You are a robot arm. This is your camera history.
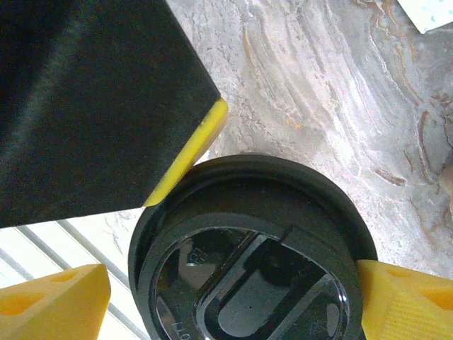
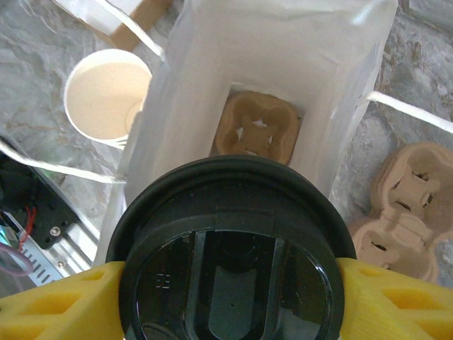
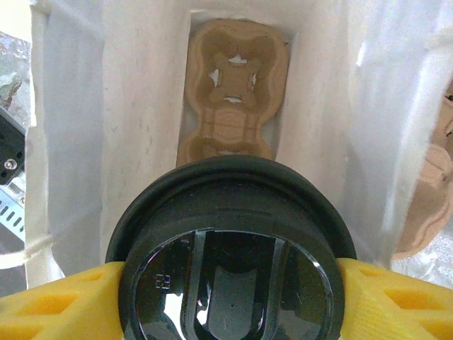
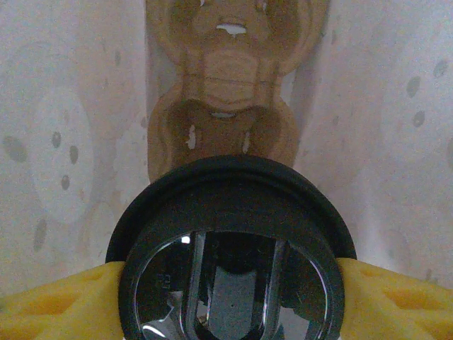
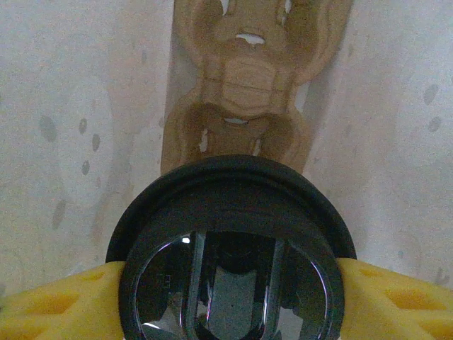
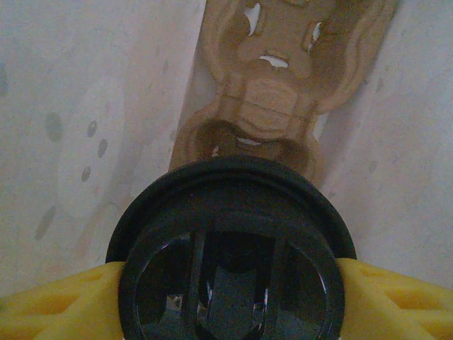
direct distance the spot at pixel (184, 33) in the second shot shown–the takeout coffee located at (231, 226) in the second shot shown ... 15.0 cm
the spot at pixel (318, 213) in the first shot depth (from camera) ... 8.7 cm
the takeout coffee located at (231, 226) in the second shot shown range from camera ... 7.4 cm
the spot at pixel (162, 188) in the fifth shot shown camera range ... 10.2 cm
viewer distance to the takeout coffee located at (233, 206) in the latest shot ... 7.8 cm
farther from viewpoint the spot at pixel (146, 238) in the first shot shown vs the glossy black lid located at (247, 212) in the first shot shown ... the spot at pixel (146, 238) in the first shot shown
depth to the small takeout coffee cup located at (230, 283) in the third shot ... 8.1 cm
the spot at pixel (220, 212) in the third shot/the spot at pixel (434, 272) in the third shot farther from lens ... the spot at pixel (434, 272) in the third shot
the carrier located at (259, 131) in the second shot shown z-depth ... 39.0 cm
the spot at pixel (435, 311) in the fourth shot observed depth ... 6.1 cm
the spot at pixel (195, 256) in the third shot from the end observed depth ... 7.8 cm
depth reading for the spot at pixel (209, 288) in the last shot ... 8.0 cm
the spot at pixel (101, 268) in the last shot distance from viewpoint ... 8.5 cm
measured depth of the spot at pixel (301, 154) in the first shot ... 19.8 cm
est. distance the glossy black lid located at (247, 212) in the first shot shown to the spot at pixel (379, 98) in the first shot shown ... 15.9 cm
